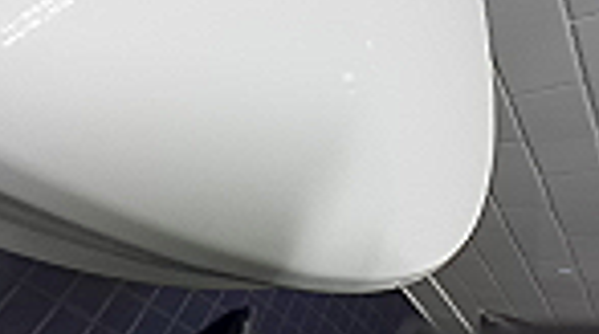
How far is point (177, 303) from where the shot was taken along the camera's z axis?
55.5 cm

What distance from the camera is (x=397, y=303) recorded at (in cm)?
99.3

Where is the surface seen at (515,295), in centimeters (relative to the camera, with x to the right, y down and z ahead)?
(48.2, 28.7, 80.4)

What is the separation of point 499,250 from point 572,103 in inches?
14.24

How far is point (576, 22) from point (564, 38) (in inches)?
0.76

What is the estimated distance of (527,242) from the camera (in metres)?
0.662

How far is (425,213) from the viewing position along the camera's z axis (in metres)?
0.185

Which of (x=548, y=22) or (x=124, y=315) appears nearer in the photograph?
(x=548, y=22)

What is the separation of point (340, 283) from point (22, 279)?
18.22 inches

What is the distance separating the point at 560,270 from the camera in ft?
2.229

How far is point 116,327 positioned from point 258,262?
19.04 inches

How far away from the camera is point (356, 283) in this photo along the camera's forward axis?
0.145 m

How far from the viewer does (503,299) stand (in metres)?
0.837

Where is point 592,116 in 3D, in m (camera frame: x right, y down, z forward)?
(0.360, -0.062, 0.450)

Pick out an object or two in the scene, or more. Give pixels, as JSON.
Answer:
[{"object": "lid", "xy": [226, 124]}]

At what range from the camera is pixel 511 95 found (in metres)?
0.479

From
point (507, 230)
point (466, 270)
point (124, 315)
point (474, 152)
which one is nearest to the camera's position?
point (474, 152)

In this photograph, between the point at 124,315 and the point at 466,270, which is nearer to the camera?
the point at 124,315
